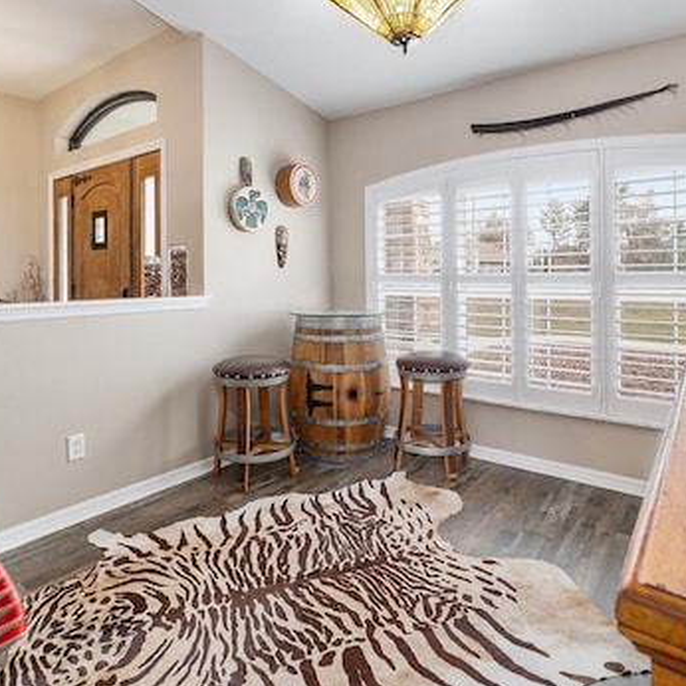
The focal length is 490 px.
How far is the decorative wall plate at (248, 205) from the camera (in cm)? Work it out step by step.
Opposite edges: (248, 185), (248, 232)
Actual size ≈ 30.2 cm
Apparent size = 232 − 185 = 47 px
Distance from the camera = focal length × actual size / apparent size = 490 × 30.2 / 47 = 314.9 cm
